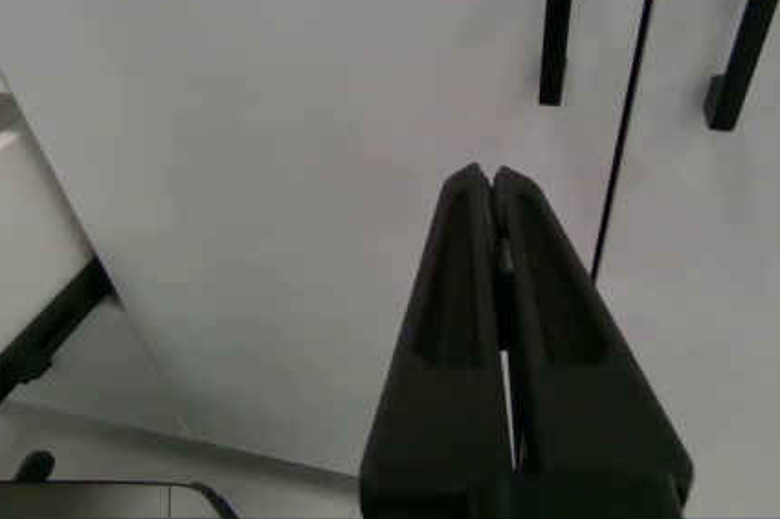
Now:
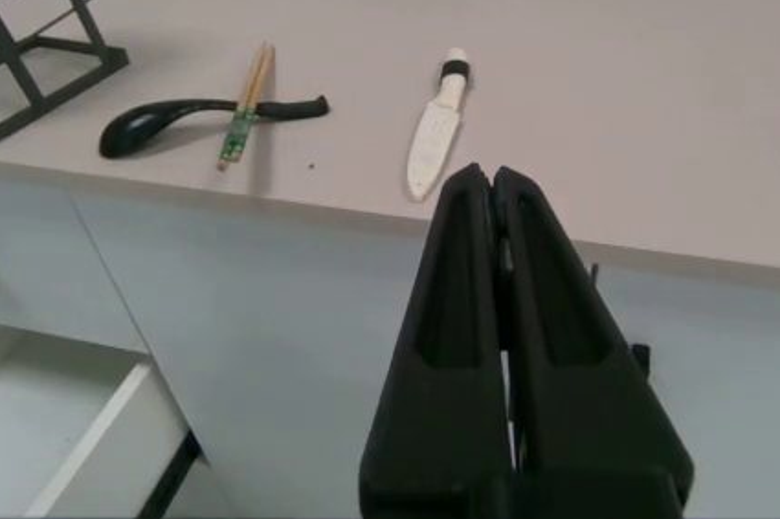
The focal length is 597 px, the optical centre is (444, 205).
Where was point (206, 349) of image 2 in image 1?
[83, 70]
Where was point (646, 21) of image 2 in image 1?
out of view
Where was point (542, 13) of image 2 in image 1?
out of view
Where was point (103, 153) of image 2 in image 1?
out of view
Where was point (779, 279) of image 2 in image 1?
out of view
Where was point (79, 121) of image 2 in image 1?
out of view
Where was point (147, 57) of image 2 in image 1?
out of view
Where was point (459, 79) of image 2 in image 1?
out of view
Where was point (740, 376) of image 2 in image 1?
out of view
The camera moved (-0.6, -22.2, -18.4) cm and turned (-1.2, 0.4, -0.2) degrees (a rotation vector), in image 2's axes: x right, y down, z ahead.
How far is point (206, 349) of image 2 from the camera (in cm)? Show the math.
Match in image 1: (83, 70)
Lens distortion: small
Corrected for the turn = (83, 70) rotated by (1.2, -0.4, 0.2) degrees = (76, 55)
Disparity in y = 55 - 349 = -294 px
Pixels from centre = 55 - 205 = -150 px
Depth = (focal length × move down - pixels from centre × move ahead) / disparity = (597 × (-22.2) - (-150) × (-18.4)) / (-294) = (-13253.4 - 2760) / (-294) = -16013.4 / (-294) = 54.5 cm
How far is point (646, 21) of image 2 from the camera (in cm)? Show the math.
Match in image 1: out of view, so can't triangulate
Depth by eye ≈ 61.1 cm
